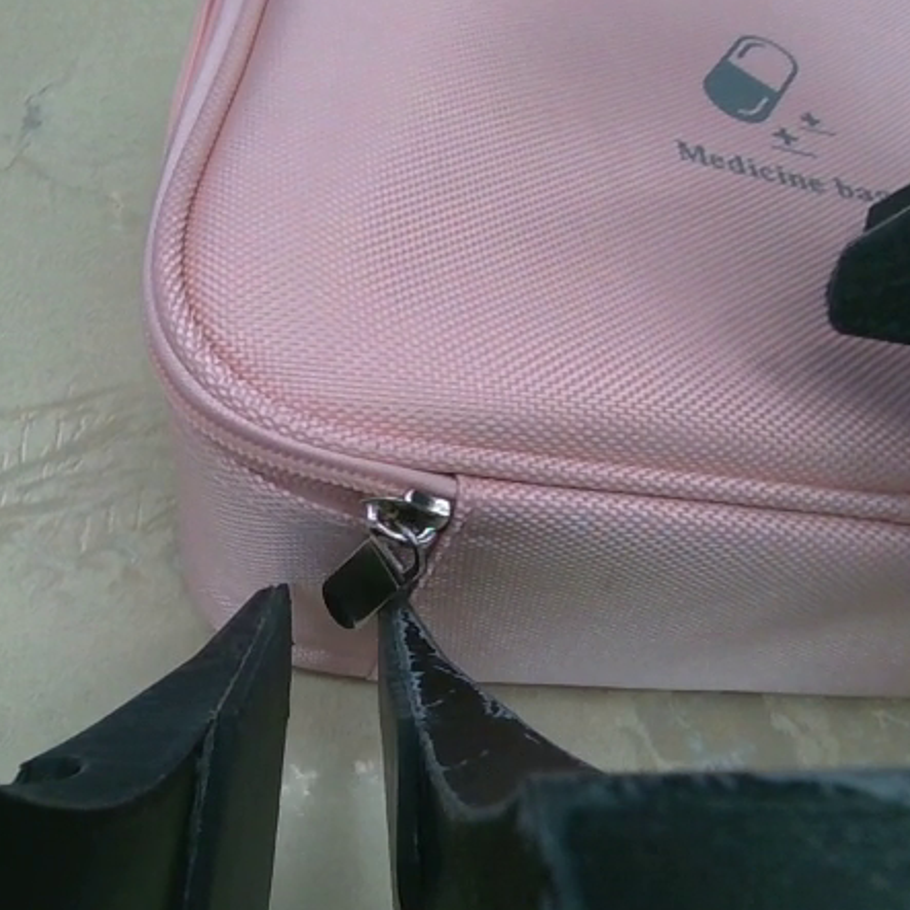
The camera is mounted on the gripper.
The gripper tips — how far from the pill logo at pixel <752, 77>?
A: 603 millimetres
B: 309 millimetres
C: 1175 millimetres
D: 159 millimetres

D: 159 millimetres

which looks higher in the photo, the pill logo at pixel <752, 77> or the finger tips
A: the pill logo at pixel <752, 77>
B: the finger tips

A: the pill logo at pixel <752, 77>

